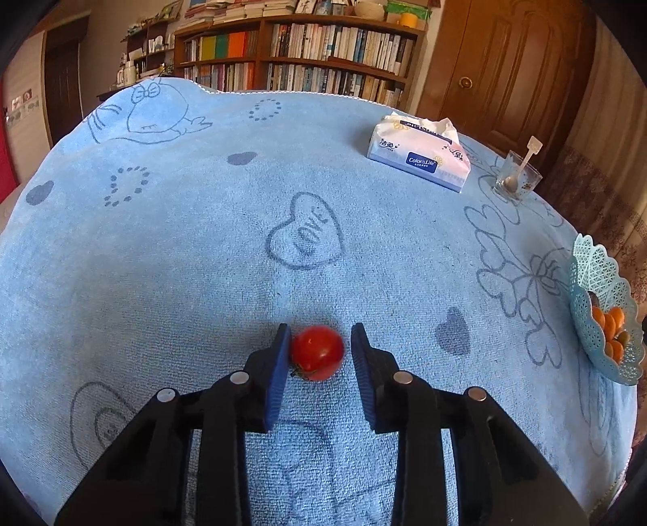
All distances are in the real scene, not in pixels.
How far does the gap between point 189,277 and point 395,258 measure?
0.472ft

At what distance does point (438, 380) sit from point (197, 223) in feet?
0.641

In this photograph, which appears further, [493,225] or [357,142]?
[357,142]

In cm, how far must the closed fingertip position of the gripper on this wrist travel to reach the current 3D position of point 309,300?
2.3

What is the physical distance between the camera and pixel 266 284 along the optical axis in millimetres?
147

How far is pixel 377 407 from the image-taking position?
0.070 metres

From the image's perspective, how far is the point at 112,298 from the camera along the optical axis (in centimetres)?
11.7

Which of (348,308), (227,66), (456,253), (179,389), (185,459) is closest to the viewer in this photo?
(185,459)

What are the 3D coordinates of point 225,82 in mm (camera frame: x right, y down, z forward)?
(-615, -1183, 1183)

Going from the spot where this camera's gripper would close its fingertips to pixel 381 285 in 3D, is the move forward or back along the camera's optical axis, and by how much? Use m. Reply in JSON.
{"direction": "forward", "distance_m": 0.032}

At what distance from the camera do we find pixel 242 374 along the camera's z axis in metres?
0.079

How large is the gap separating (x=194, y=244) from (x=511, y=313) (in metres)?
0.255

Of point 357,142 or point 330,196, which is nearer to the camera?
point 330,196

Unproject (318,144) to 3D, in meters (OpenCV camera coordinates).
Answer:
(-0.003, -0.149, 0.278)

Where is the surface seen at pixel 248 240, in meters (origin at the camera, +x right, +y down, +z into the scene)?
(-0.051, -0.018, 0.167)

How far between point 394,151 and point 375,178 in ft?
0.175

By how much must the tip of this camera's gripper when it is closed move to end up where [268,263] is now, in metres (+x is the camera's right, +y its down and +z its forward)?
(-0.034, -0.037, 0.027)

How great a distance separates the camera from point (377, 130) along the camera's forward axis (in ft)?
0.839

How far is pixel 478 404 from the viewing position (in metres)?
0.059

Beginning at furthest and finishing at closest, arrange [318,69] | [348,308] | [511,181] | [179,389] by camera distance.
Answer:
[318,69], [511,181], [348,308], [179,389]

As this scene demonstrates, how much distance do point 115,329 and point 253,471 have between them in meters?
0.110

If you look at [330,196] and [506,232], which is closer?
[330,196]

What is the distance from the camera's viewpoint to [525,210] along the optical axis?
0.305 meters

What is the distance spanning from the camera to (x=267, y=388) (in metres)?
0.074

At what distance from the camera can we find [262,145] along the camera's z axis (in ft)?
0.848

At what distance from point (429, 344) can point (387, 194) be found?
0.494 ft

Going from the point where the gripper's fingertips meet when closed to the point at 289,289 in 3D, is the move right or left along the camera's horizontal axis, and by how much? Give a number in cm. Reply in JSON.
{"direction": "left", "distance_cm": 1.9}
